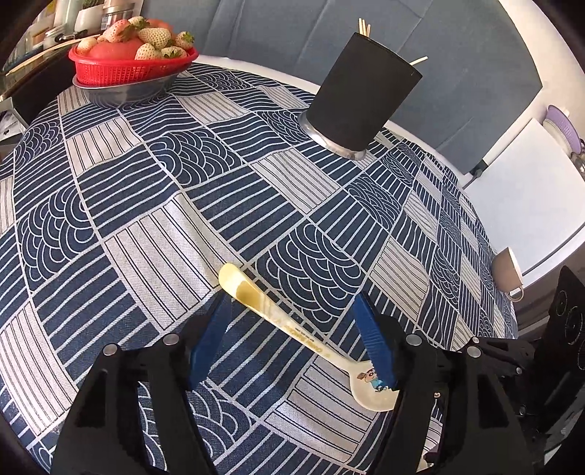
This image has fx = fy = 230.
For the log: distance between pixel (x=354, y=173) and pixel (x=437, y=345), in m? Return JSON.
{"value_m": 0.231}
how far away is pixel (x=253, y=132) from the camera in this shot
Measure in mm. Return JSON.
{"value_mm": 235}
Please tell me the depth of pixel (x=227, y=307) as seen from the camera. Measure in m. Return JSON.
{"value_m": 0.107}
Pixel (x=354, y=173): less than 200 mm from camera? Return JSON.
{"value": false}
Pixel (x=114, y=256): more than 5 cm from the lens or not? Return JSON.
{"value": true}
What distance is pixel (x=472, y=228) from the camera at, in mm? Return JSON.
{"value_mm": 423}
